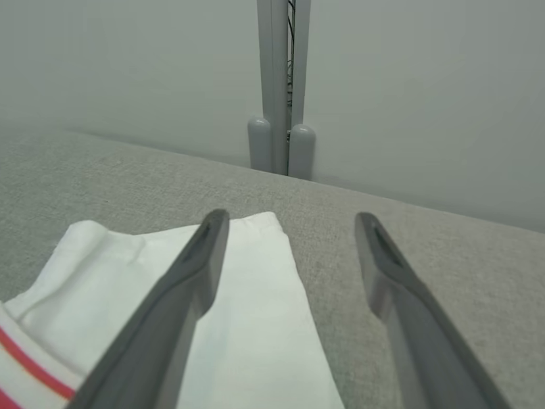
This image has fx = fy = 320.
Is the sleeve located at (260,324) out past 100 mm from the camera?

yes

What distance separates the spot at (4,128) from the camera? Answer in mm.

306 mm

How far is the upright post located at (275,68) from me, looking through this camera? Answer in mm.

434 mm

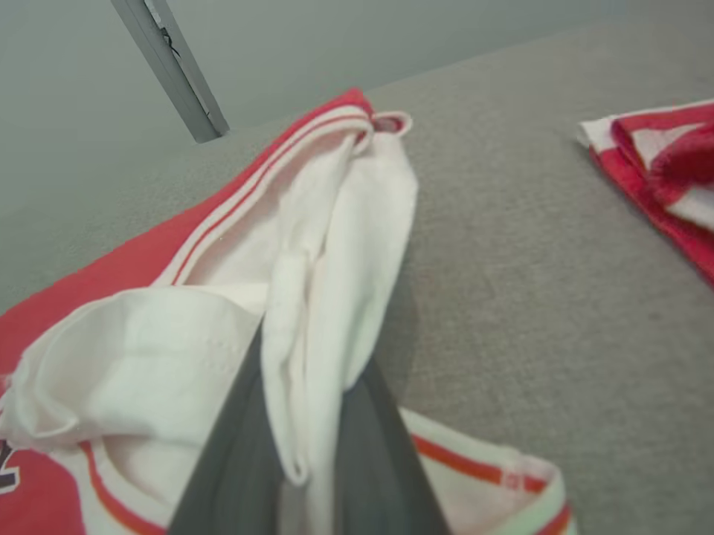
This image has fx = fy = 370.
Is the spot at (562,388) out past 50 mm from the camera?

yes

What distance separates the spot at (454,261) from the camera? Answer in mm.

153 mm

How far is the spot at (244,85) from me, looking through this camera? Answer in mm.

531 mm

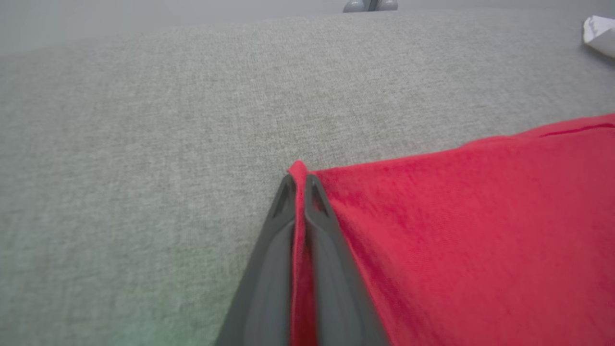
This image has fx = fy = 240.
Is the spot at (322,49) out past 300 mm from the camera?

no

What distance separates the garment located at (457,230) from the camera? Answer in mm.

92 mm

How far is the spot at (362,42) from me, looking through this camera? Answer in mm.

158 mm

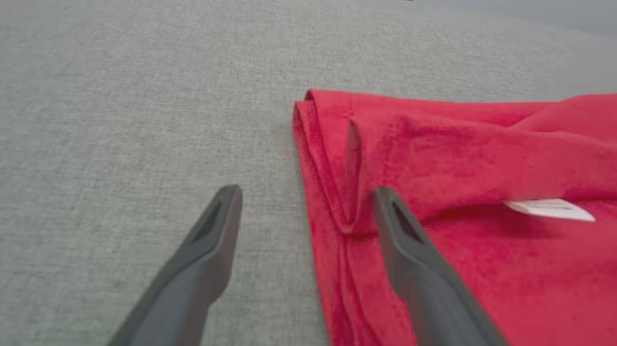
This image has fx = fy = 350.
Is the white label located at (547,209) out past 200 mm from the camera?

no

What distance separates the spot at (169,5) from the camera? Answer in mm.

247 mm

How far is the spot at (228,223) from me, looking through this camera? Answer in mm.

90 mm

